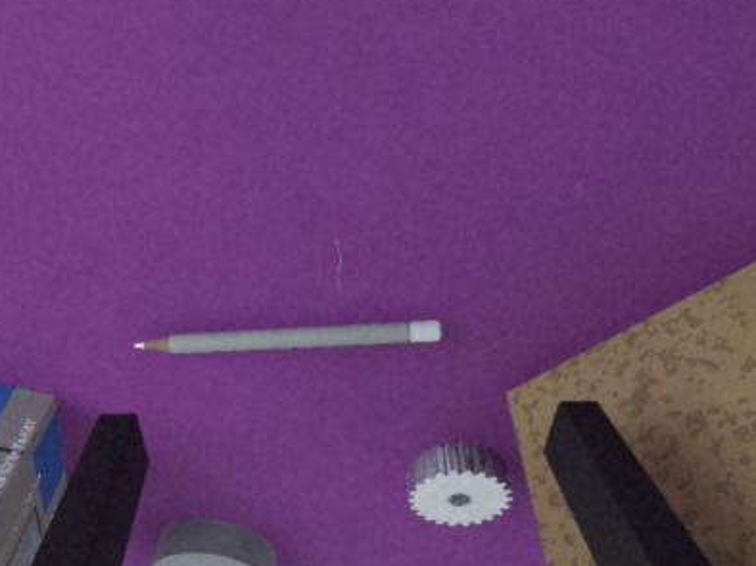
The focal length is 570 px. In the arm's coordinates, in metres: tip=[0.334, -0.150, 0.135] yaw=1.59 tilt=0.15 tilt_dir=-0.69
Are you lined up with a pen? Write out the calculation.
Pen: at (298, 336)
Where the gripper would land: (350, 300)
Gap right in the picture: about -0.017 m
Gap up in the picture: about -0.012 m
Picture right, in the arm's axes = (cos(yaw), sin(yaw)) = (cos(1.59), sin(1.59)) = (-0.019, 1.000)
Picture up, in the arm's axes = (-sin(yaw), cos(yaw)) = (-1.000, -0.019)
Move = gap right * picture right + gap up * picture up = -0.017 * (-0.019, 1.000) + (-0.012) * (-1.000, -0.019) = (0.012, -0.017) m
Goal = tip + move = (0.334, -0.150) + (0.012, -0.017) = (0.346, -0.167) m
Length of the move = sqrt(0.012^2 + (-0.017)^2) = 0.021 m
Lined up (within 0.02 m)? 0.021 >= 0.02, so no
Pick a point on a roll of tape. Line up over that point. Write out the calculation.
Roll of tape: at (219, 553)
Where the gripper would land: (350, 300)
Gap right in the picture: about -0.061 m
Gap up in the picture: about -0.152 m
Picture right, in the arm's axes = (cos(yaw), sin(yaw)) = (cos(1.59), sin(1.59)) = (-0.019, 1.000)
Picture up, in the arm's axes = (-sin(yaw), cos(yaw)) = (-1.000, -0.019)
Move = gap right * picture right + gap up * picture up = -0.061 * (-0.019, 1.000) + (-0.152) * (-1.000, -0.019) = (0.153, -0.058) m
Goal = tip + move = (0.334, -0.150) + (0.153, -0.058) = (0.487, -0.208) m
Length of the move = sqrt(0.153^2 + (-0.058)^2) = 0.164 m
Lined up to begin with (within 0.02 m)? 0.164 >= 0.02, so no
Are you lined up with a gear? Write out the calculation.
Gear: at (459, 474)
Where the gripper would land: (350, 300)
Gap right in the picture: about 0.047 m
Gap up in the picture: about -0.076 m
Picture right, in the arm's axes = (cos(yaw), sin(yaw)) = (cos(1.59), sin(1.59)) = (-0.019, 1.000)
Picture up, in the arm's axes = (-sin(yaw), cos(yaw)) = (-1.000, -0.019)
Move = gap right * picture right + gap up * picture up = 0.047 * (-0.019, 1.000) + (-0.076) * (-1.000, -0.019) = (0.075, 0.048) m
Goal = tip + move = (0.334, -0.150) + (0.075, 0.048) = (0.409, -0.102) m
Length of the move = sqrt(0.075^2 + 0.048^2) = 0.089 m
Lined up (within 0.02 m)? 0.089 >= 0.02, so no
